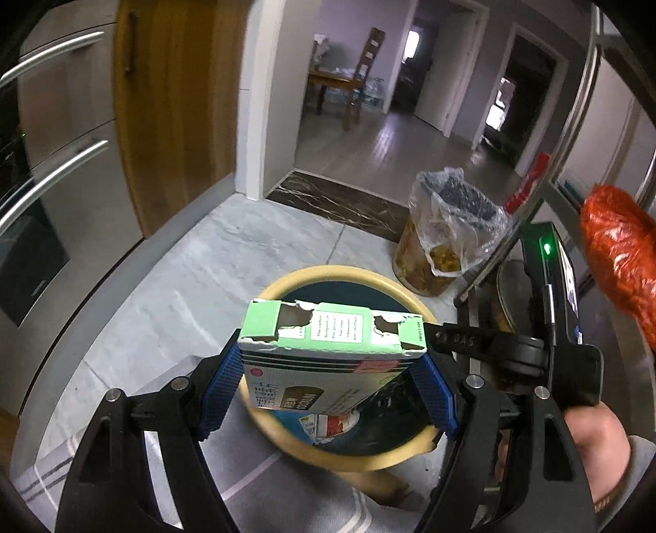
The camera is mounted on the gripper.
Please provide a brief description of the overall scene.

A black gripper holds a green and white carton above an open round container with a yellowish rim. The floor is pale and marbled, with metallic appliance fronts and a wooden cabinet door to the left. Beyond a dark threshold, a wooden chair and open doorways are visible in another area.

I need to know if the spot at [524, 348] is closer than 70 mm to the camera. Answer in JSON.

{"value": false}

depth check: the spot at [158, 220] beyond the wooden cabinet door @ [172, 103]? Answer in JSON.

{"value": true}

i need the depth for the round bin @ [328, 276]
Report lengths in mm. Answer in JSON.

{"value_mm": 339}

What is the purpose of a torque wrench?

A torque wrench is used to tighten a fastener to a specified torque.

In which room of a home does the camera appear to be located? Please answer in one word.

Kitchen

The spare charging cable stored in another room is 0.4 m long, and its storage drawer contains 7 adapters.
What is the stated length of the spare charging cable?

0.4 m

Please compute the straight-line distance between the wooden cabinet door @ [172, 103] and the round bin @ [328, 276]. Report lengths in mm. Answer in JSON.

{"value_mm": 532}

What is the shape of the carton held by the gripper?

A rectangular box

